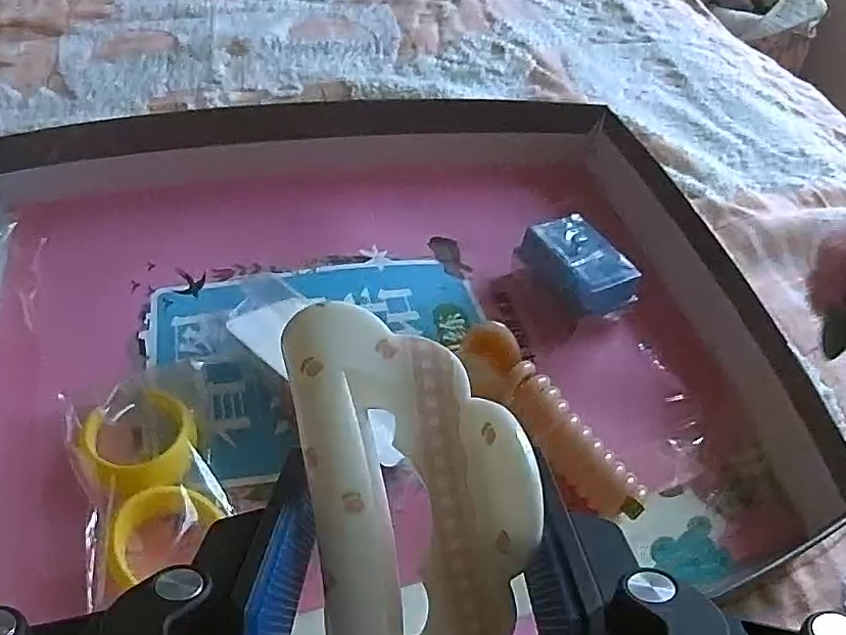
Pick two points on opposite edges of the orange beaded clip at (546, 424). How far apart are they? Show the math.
True span ≈ 8.0 cm
Edges: (467, 331), (626, 518)
Span in the image = √((626 − 467)² + (518 − 331)²) = 245 px
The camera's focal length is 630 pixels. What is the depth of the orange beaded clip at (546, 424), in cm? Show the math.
Distance from the camera = focal length × true span ÷ span in the image = 630 × 8.0 ÷ 245 = 20.6 cm
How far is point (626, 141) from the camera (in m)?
0.285
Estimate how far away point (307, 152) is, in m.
0.270
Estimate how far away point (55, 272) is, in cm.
22.3
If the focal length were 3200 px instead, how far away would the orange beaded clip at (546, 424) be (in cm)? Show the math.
Distance from the camera = focal length × true span ÷ span in the image = 3200 × 8.0 ÷ 245 = 104.5 cm
